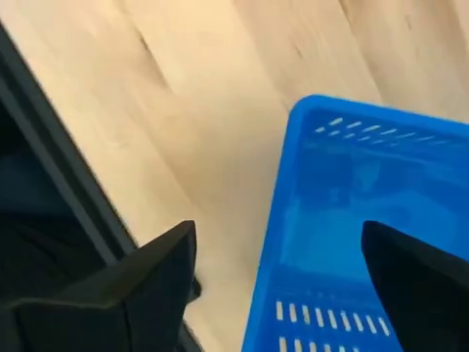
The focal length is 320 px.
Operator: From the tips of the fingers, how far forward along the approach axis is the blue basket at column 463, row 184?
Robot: 2.3 inches
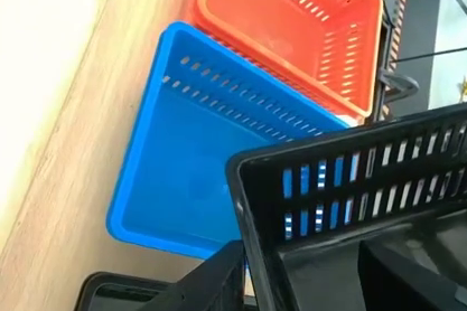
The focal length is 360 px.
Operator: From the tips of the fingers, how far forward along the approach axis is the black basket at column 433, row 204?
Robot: 2.9 inches
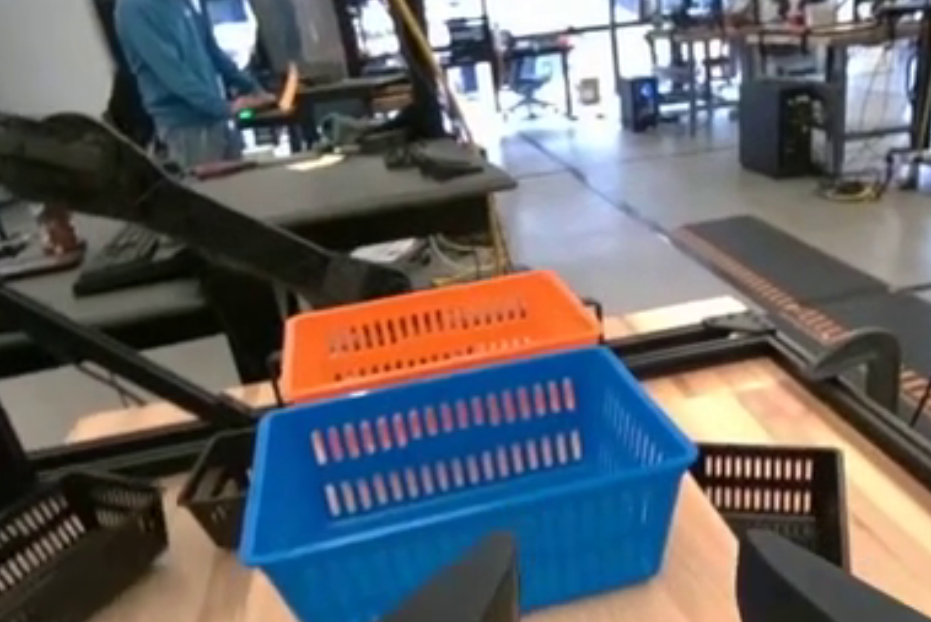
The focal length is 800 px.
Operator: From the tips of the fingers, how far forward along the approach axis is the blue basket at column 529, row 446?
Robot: 9.9 inches
